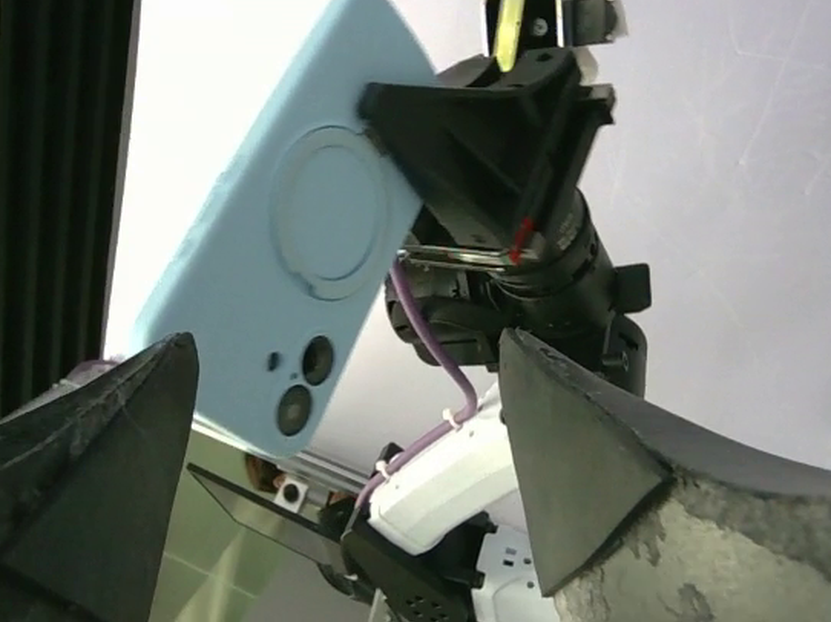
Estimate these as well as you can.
> What's the distance from the claw tips to the light blue case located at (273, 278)? (Unit: meters) A rough figure will do.
0.05
